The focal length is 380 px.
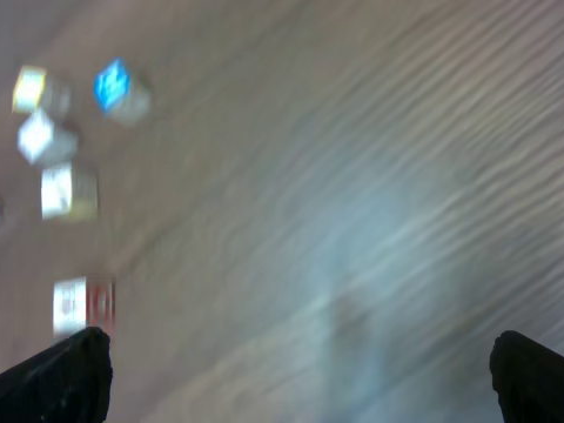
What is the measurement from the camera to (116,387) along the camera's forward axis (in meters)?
0.308

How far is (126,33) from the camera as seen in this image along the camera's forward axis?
1.228ft

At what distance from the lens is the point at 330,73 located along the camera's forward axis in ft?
0.971

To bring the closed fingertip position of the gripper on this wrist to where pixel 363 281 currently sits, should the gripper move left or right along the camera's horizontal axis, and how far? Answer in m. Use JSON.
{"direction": "right", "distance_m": 0.050}

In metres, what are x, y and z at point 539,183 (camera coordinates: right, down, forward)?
(0.167, -0.018, 0.233)

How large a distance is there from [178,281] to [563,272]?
26.9 centimetres

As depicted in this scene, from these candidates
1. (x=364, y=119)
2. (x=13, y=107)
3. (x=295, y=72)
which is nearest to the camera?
(x=364, y=119)

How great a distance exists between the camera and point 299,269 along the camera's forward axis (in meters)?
0.277

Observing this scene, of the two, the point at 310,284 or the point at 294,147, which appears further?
the point at 294,147

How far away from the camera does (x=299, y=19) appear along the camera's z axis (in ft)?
1.031

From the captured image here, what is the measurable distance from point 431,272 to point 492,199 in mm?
63

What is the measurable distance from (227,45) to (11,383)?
317 mm

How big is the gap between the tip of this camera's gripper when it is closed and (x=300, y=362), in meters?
0.184

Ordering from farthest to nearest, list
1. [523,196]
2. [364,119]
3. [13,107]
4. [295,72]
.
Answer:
1. [13,107]
2. [295,72]
3. [364,119]
4. [523,196]

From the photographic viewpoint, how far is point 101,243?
0.338 metres

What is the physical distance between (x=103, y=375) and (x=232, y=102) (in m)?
0.261

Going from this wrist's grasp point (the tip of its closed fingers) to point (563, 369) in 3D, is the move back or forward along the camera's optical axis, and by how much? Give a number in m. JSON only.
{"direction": "back", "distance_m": 0.026}

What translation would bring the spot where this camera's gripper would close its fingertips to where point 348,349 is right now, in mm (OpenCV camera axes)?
(38, 59, 161)

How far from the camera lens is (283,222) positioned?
287 mm

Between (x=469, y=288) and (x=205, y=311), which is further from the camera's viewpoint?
(x=205, y=311)

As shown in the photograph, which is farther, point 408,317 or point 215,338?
point 215,338

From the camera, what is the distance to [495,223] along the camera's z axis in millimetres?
238

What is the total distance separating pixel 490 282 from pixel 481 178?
0.227 ft

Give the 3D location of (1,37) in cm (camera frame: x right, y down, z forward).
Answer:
(-26.7, -16.7, 38.3)

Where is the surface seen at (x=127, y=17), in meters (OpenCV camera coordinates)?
(-0.149, -0.189, 0.378)

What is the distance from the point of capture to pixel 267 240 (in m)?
0.289
